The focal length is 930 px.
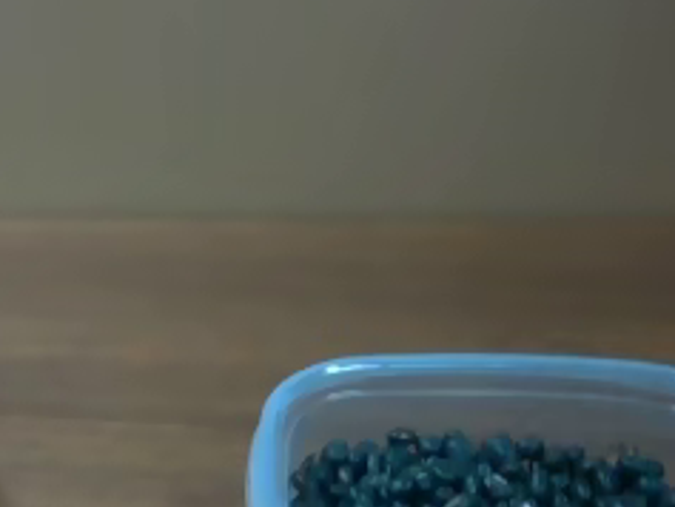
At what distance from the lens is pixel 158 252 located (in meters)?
0.572

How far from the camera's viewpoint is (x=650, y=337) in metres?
0.507

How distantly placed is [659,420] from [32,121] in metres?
0.414

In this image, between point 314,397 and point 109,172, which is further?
point 109,172

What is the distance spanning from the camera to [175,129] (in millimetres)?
593

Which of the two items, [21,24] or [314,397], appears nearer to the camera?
[314,397]

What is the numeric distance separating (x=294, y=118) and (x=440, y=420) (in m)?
0.300

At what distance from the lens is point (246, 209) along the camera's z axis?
0.621 metres

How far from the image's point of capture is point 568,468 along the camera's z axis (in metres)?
0.332

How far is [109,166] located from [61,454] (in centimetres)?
25.8

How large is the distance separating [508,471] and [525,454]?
1.5cm

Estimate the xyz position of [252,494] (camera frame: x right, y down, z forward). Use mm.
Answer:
(-26, 71, 274)

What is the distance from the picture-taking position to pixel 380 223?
24.25 inches

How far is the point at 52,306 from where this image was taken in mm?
504

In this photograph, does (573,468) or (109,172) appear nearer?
(573,468)

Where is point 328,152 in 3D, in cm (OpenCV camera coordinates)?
(-0.9, -6.4, 60.7)

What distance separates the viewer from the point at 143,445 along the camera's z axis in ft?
1.309

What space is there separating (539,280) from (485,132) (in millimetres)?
107

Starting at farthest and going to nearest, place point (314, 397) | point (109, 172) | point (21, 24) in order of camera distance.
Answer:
point (109, 172) → point (21, 24) → point (314, 397)

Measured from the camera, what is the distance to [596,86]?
0.601 metres

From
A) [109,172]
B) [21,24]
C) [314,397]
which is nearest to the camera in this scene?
[314,397]

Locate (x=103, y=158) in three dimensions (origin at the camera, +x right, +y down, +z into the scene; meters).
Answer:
(-0.154, -0.064, 0.598)

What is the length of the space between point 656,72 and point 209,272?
0.285 metres
